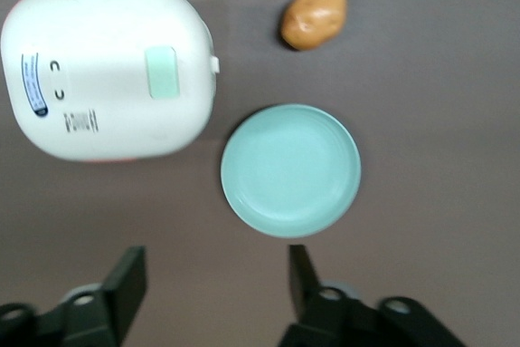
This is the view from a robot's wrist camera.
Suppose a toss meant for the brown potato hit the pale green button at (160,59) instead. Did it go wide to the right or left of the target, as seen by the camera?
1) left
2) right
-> 1
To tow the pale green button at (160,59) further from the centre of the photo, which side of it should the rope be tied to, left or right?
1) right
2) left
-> 2
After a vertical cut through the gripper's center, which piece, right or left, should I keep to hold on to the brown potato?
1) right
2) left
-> 1
